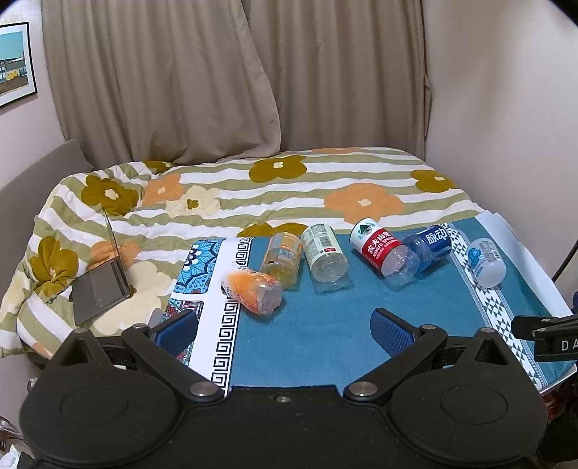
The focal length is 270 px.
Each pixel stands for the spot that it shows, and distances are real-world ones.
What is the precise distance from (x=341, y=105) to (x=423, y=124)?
0.497 metres

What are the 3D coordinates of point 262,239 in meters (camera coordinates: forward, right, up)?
(0.547, -0.043, 0.022)

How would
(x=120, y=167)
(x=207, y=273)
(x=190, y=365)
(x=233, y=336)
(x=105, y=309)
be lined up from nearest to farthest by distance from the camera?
(x=190, y=365)
(x=233, y=336)
(x=207, y=273)
(x=105, y=309)
(x=120, y=167)

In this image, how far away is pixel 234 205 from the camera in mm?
1042

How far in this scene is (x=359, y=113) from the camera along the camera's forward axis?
1357mm

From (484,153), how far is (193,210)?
1285 mm

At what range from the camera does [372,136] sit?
1.441 meters

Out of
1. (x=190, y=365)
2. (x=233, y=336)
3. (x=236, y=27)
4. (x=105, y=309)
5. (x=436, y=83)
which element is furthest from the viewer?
(x=436, y=83)

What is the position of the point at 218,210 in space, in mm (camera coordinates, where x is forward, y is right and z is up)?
(1035, -256, 157)

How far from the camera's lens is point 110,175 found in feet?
3.881

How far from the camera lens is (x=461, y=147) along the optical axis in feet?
3.390

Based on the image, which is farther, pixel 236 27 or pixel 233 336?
pixel 236 27

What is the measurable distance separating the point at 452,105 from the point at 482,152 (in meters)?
0.311

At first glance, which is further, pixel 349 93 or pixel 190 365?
pixel 349 93

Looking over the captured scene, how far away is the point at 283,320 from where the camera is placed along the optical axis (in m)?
0.391

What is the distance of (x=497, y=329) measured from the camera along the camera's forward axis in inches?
12.29

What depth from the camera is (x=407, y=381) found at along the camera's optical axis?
0.200 feet

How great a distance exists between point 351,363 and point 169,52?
1.579 metres

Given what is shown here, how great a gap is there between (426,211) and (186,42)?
1.376m

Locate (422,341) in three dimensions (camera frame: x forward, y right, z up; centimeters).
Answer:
(8.4, 5.0, -3.3)

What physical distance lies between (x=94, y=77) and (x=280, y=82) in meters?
1.094

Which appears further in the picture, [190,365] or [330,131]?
[330,131]

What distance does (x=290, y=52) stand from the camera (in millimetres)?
1128
